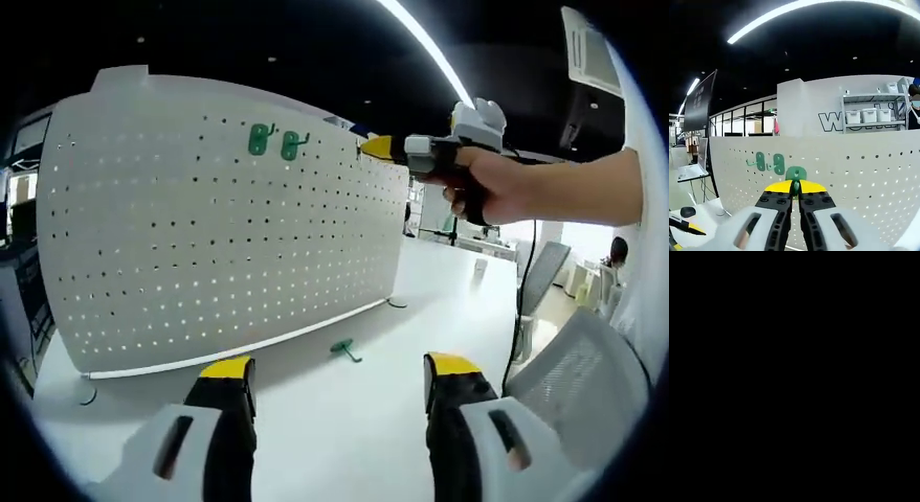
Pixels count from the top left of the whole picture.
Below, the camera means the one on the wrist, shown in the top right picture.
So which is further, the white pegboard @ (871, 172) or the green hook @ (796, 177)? The white pegboard
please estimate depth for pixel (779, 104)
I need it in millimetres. 2977 millimetres
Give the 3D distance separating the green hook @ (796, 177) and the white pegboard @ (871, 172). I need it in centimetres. 13.0 centimetres
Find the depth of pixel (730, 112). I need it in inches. 181.1 inches
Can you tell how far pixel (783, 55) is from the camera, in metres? 2.086 metres
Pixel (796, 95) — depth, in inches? 111.0 inches
